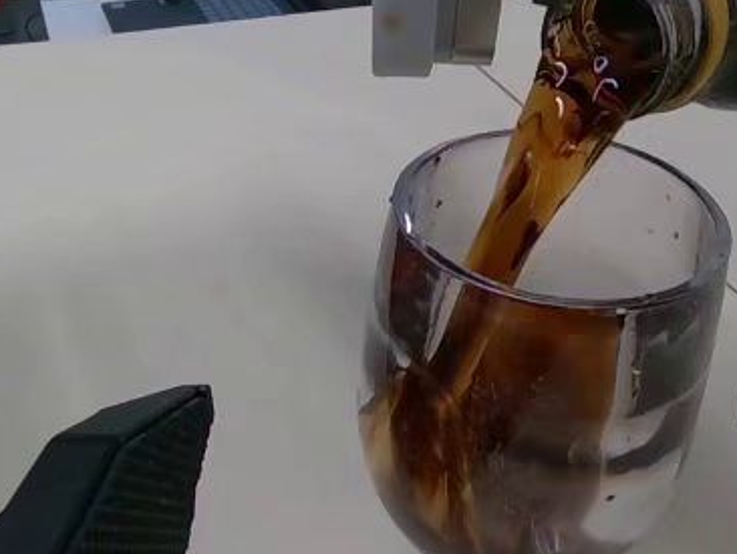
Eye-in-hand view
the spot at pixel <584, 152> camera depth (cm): 14.0
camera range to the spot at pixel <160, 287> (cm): 38.1
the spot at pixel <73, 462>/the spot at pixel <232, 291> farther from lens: spot at pixel <232, 291>
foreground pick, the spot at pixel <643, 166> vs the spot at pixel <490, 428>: spot at pixel <490, 428>
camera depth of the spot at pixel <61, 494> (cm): 6.9
